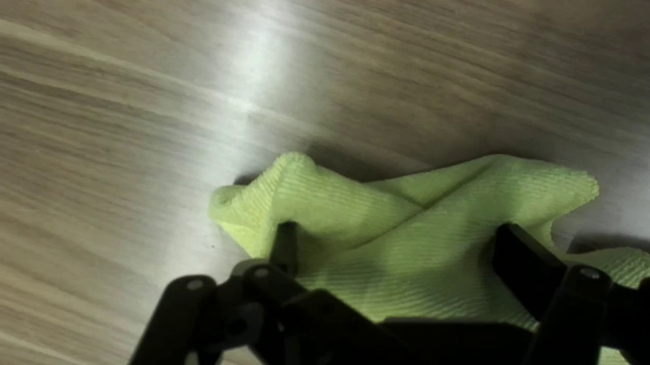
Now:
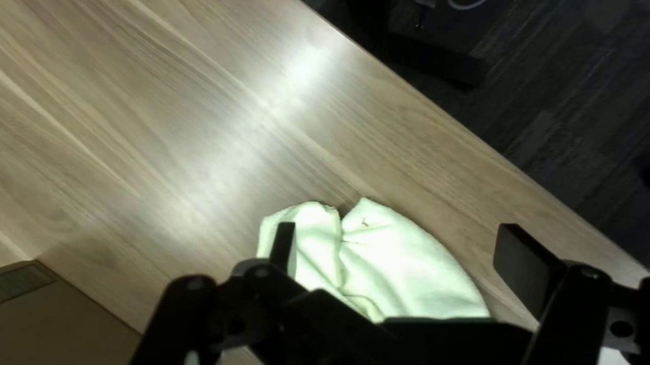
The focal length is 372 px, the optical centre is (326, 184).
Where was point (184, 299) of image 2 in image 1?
on the gripper
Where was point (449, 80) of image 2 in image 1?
out of view
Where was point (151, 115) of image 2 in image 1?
[95, 232]
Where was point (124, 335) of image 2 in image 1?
out of view
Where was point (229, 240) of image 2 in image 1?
out of view
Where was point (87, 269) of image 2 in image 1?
out of view
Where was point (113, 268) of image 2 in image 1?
out of view
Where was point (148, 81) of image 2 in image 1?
[60, 170]
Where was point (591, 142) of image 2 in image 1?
out of view
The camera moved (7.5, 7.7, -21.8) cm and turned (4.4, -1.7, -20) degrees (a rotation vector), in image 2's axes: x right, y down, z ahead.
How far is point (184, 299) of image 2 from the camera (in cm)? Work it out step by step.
In image 1: it moves with the camera, so can't triangulate
Depth by eye: about 10.1 cm
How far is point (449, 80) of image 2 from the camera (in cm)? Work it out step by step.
In image 1: out of view, so can't triangulate
Depth by eye: about 104.4 cm
